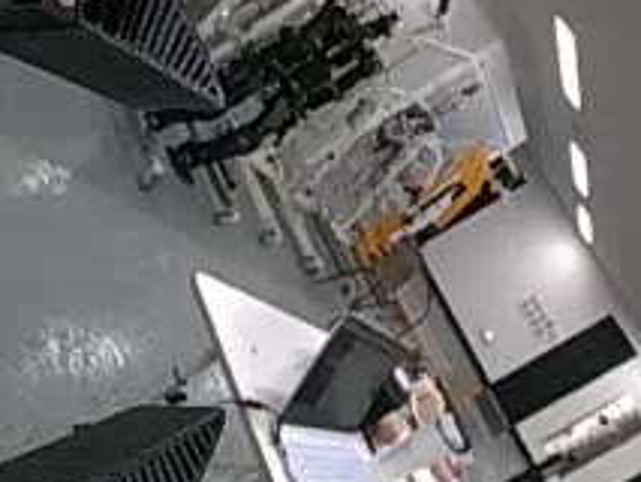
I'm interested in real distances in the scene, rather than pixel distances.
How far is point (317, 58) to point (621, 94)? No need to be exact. 9 ft
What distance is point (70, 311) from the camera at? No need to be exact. 7 ft
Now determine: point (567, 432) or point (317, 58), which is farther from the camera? point (567, 432)
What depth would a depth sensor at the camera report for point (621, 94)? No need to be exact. 16 ft
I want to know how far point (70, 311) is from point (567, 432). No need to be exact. 25 ft
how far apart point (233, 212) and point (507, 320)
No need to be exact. 18 ft
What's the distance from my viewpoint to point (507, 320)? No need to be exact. 27 ft
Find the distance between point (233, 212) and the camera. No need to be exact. 12 ft
